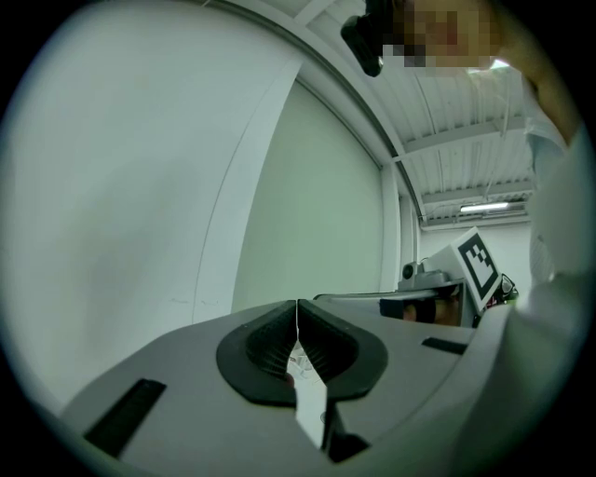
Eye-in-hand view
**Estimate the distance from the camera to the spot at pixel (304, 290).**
Roughly 0.679 m.

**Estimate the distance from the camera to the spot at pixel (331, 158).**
Roughly 0.933 m.

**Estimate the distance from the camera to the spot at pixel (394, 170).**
Roughly 1.663 m.

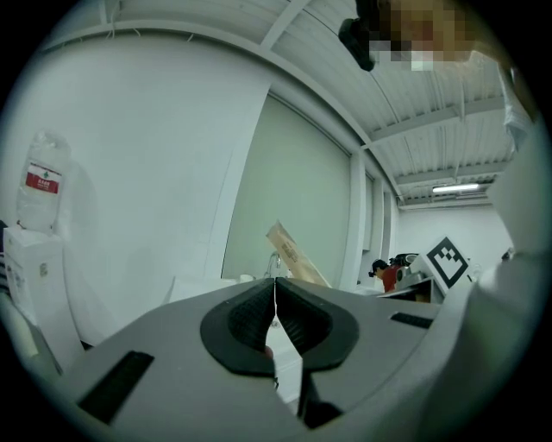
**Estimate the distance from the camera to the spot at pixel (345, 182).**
Roughly 1.728 m.

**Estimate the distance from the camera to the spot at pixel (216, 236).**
Roughly 0.653 m.

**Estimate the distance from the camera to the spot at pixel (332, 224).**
Roughly 1.472 m.

